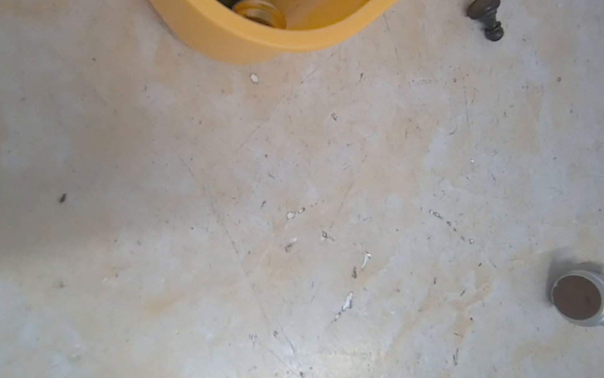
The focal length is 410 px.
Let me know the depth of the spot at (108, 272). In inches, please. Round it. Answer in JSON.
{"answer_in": 6}

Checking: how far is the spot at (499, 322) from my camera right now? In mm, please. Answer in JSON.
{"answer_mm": 265}

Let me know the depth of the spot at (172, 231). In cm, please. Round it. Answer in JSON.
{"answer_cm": 18}

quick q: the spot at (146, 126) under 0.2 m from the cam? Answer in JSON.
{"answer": true}

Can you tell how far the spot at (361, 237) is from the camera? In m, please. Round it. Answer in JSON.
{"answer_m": 0.22}

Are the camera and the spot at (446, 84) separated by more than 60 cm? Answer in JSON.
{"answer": false}

